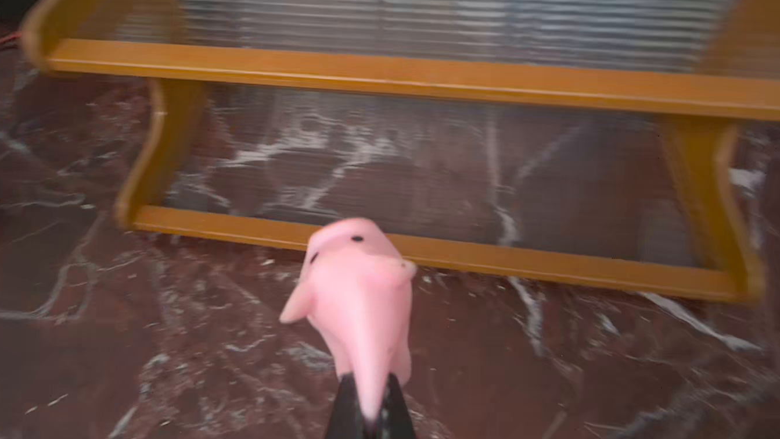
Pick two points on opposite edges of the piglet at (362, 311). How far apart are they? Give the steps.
Physical span ≈ 2.6 cm
Edge pixels: (326, 343), (415, 266)
Span in the image = √((415 − 326)² + (343 − 266)²) = 118 px
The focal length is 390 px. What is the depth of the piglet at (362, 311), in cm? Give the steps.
Depth = focal length × physical span ÷ span in the image = 390 × 2.6 ÷ 118 = 8.6 cm
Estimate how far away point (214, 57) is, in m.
0.238
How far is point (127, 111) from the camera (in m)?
0.441
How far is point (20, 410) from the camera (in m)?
0.288
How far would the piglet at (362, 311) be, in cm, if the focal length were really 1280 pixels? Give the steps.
Depth = focal length × physical span ÷ span in the image = 1280 × 2.6 ÷ 118 = 28.2 cm
